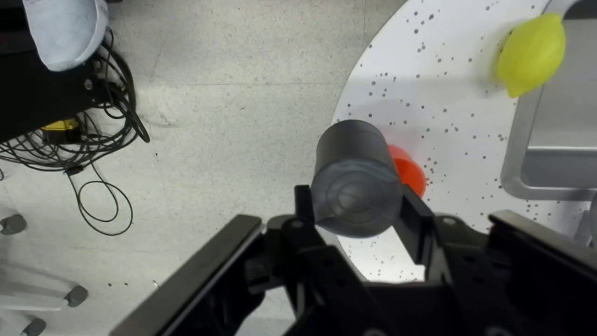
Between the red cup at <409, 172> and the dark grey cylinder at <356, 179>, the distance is 15.9 cm.
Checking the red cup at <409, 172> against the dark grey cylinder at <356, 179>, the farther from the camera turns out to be the red cup.
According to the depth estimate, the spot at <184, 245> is 119.8 cm from the camera.
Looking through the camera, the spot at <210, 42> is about 87.0 cm away.
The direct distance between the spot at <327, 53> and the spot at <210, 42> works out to 29.9 cm.
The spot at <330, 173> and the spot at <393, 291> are 6.7 cm apart.
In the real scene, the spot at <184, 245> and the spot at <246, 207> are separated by 29.9 cm, point to point.
